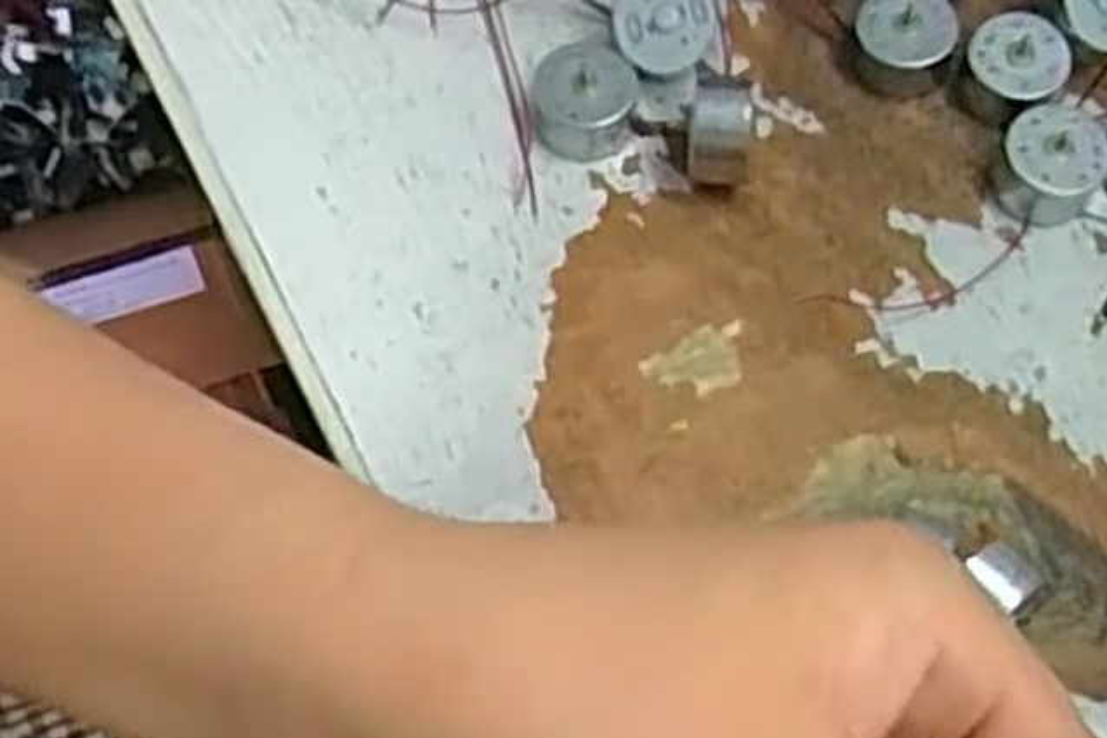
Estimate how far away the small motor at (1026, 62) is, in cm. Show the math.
Edges: (966, 56), (1072, 56)
Actual span: about 2.5 cm
Span in the image = 1072 - 966 = 106 px
Focal length: about 1340 px
Distance from the camera = focal length * actual span / span in the image = 1340 * 2.5 / 106 = 31.6 cm
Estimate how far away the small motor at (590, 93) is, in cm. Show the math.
Edges: (585, 40), (585, 162)
Actual span: about 2.8 cm
Span in the image = 162 - 40 = 122 px
Distance from the camera = focal length * actual span / span in the image = 1340 * 2.8 / 122 = 30.8 cm
